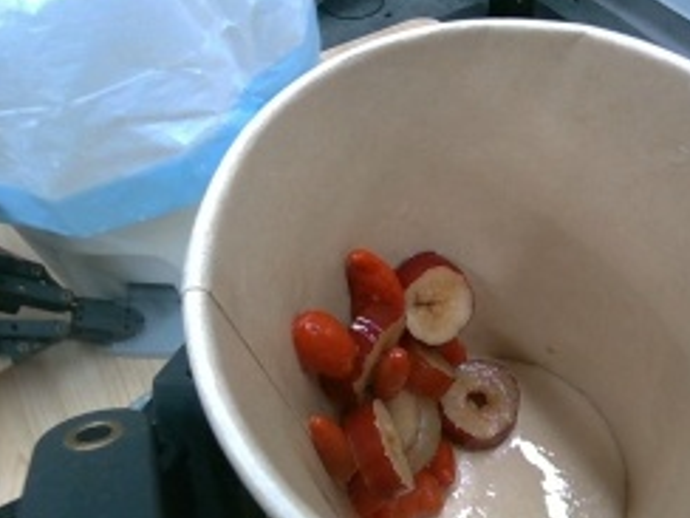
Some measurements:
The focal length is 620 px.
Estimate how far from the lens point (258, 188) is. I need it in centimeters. about 8.7 cm
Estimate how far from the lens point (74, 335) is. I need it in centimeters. about 39.9 cm
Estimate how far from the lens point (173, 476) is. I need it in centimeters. about 7.3 cm
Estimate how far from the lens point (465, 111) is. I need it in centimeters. about 11.2 cm
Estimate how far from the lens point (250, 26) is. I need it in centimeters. about 31.4 cm
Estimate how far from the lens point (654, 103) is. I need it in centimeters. about 9.0 cm
